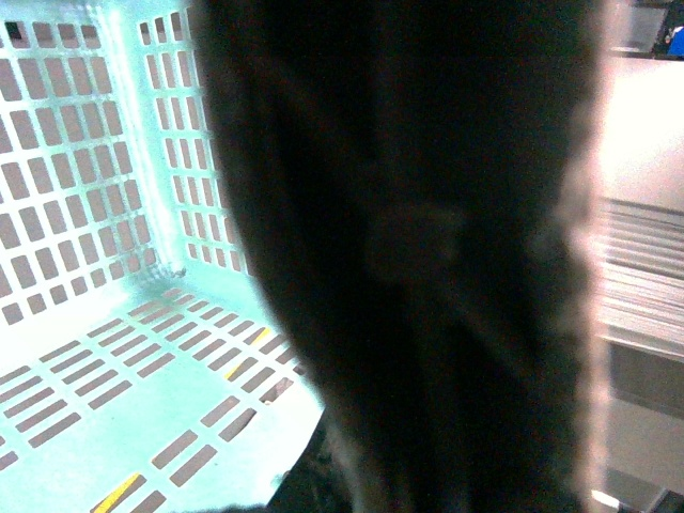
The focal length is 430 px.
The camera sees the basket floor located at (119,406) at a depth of 0.24 meters.
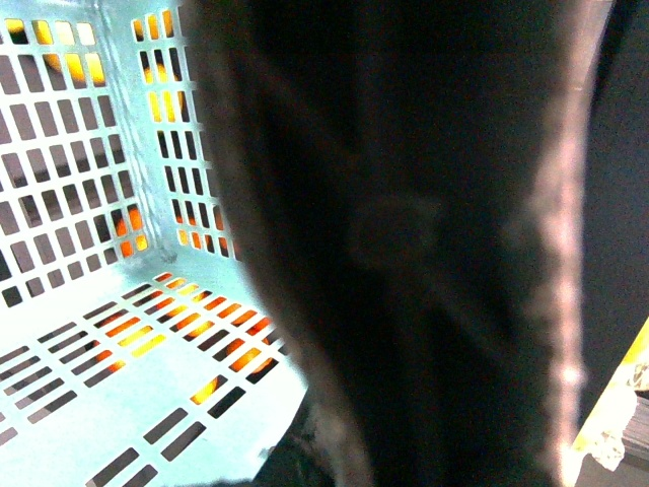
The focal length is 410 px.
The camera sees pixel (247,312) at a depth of 0.29 meters.
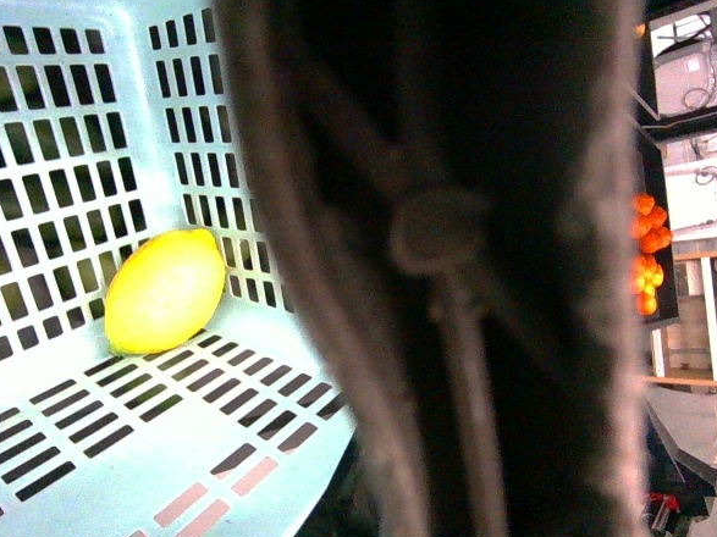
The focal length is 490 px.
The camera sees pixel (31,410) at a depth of 0.28 meters.
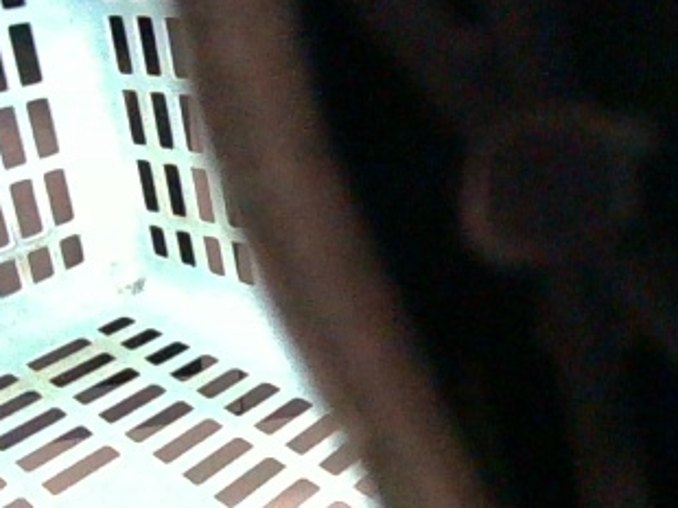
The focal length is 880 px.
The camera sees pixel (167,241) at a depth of 0.35 meters.
